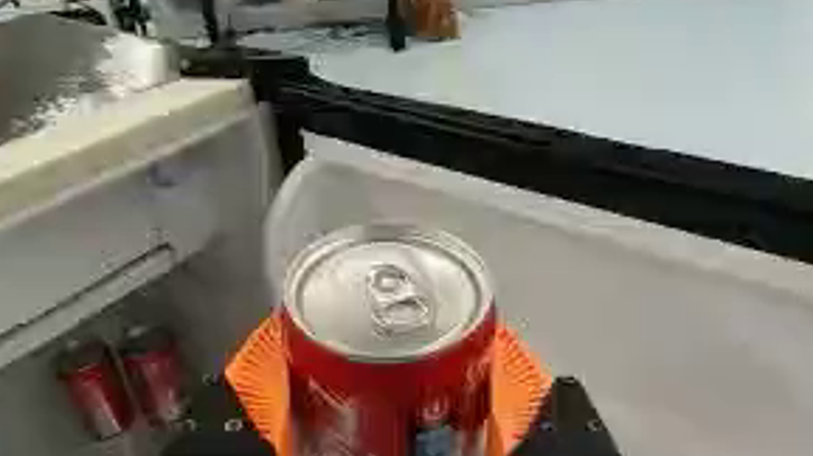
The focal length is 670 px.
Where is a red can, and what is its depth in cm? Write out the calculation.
Position in the image: (85, 367)
Edge pixels: (76, 348), (119, 434)
Apparent size = √((119 - 76)² + (434 - 348)²) = 96 px
True size ≈ 10.5 cm
Distance = focal length · true size / apparent size = 670 · 10.5 / 96 = 73.3 cm
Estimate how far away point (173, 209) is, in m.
0.568
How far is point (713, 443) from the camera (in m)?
0.376
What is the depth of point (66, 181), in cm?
39.5
